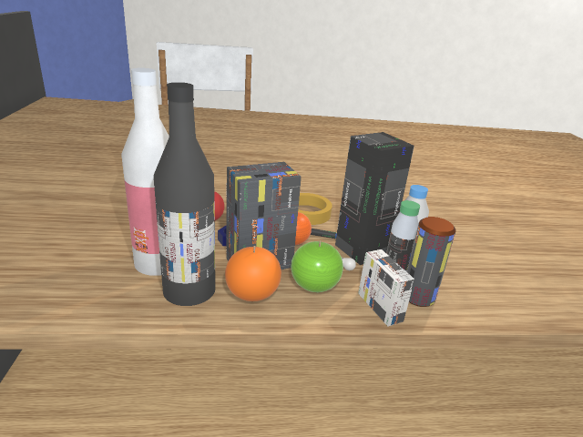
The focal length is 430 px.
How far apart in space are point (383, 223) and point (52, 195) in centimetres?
65.9

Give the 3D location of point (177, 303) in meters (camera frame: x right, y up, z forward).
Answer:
(-0.162, -0.121, 0.626)

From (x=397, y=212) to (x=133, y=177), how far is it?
423 millimetres

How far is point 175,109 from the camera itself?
0.52 metres

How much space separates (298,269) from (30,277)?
15.62 inches

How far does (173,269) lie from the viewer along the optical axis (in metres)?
0.60

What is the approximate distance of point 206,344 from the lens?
0.59 meters

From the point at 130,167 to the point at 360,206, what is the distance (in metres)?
0.36

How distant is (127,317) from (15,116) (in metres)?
1.03

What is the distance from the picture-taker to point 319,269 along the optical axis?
631 millimetres

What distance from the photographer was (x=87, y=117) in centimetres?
136.0

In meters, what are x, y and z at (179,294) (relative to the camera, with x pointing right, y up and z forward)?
(-0.156, -0.107, 0.617)

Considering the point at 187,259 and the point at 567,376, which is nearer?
the point at 187,259

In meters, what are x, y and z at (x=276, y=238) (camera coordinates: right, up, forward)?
(-0.023, -0.031, 0.685)

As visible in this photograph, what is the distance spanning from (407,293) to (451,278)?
0.18m

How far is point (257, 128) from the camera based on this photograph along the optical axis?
1.40m

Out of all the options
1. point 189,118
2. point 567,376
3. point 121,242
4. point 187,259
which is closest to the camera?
point 189,118

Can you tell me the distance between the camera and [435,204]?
39.21 inches

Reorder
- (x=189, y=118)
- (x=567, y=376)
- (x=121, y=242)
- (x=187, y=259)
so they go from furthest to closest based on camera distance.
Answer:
1. (x=567, y=376)
2. (x=121, y=242)
3. (x=187, y=259)
4. (x=189, y=118)

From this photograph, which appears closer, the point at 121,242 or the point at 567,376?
the point at 121,242

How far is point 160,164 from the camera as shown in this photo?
1.796 ft

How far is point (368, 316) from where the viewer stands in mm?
633
